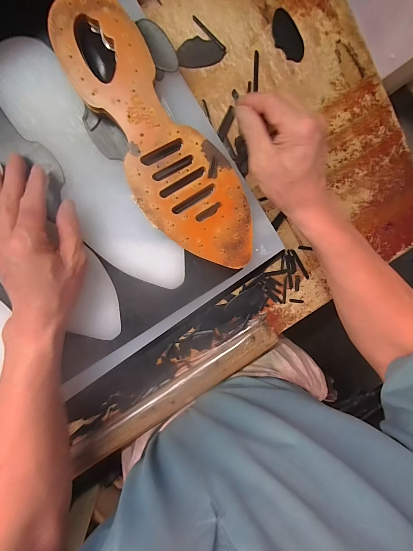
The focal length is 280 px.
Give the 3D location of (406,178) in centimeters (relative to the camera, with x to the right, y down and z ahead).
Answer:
(27.1, -13.2, 38.0)

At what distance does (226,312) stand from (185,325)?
0.186 feet

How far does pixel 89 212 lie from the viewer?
0.311 meters

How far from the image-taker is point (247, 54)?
33.6 cm

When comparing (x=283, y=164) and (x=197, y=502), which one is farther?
(x=283, y=164)

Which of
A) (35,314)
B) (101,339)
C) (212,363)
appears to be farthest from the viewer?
(212,363)

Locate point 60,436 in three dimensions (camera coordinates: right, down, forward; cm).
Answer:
(-15.3, 17.0, 29.5)

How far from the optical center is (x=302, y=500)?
181 millimetres

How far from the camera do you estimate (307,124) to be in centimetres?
24.9

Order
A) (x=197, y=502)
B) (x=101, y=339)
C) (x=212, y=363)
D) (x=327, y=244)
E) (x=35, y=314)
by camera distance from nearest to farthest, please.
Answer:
(x=197, y=502), (x=35, y=314), (x=327, y=244), (x=101, y=339), (x=212, y=363)

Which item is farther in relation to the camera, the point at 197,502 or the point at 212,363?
the point at 212,363

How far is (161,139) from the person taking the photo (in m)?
0.289

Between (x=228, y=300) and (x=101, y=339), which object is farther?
(x=228, y=300)

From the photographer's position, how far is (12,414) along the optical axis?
0.264 m

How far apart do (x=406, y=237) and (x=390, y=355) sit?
7.34 inches

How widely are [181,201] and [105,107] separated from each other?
0.115m

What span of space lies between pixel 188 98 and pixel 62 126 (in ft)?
0.459

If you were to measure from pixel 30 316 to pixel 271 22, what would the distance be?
421 millimetres

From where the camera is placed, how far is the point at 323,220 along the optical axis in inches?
11.18

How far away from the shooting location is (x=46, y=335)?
0.269m

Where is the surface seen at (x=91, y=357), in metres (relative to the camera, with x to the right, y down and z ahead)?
(-0.135, 0.096, 0.329)

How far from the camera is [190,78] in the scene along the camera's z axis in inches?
13.04
